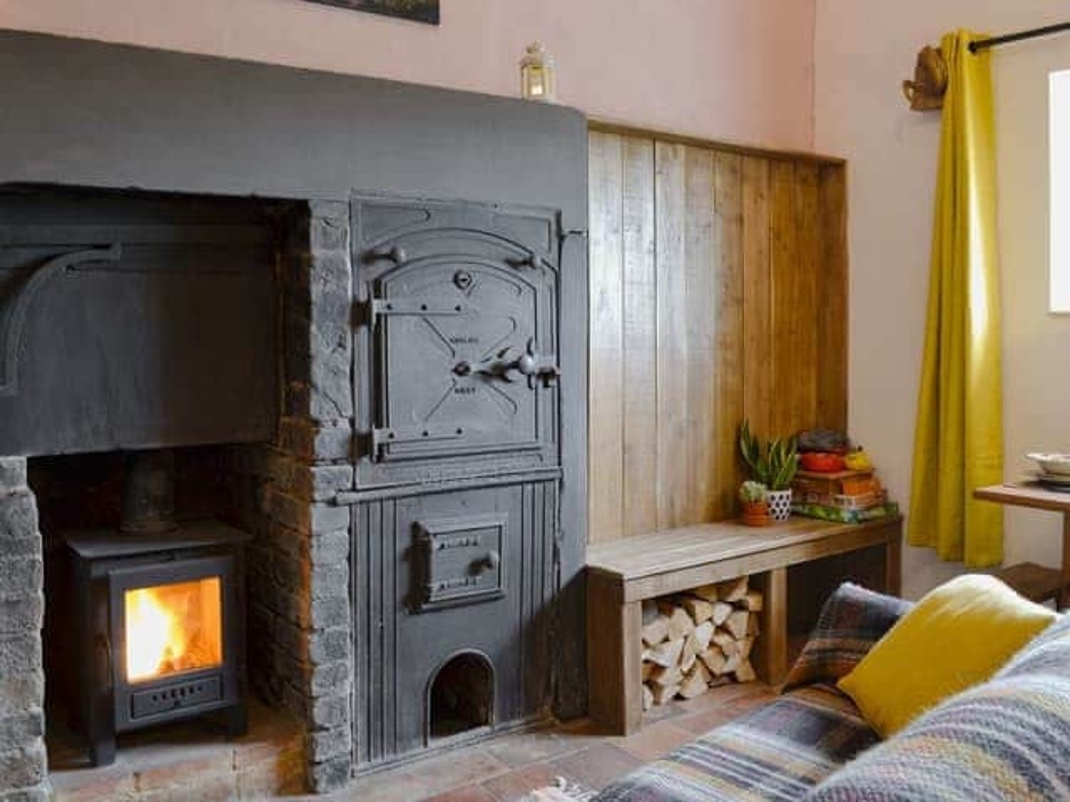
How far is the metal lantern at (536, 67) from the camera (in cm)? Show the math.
Opposite edges: (537, 41), (538, 100)
Actual span: about 17.7 cm
Span in pixels = sqrt((538 - 537)^2 + (100 - 41)^2) = 59 px
Focal length: about 1060 px
Distance = focal length * actual span / span in pixels = 1060 * 17.7 / 59 = 318.0 cm
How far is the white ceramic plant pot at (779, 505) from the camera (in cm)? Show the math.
Opposite edges: (780, 489), (780, 521)
Actual span: about 11.6 cm
Span in pixels = 521 - 489 = 32 px
Distance = focal length * actual span / span in pixels = 1060 * 11.6 / 32 = 384.2 cm
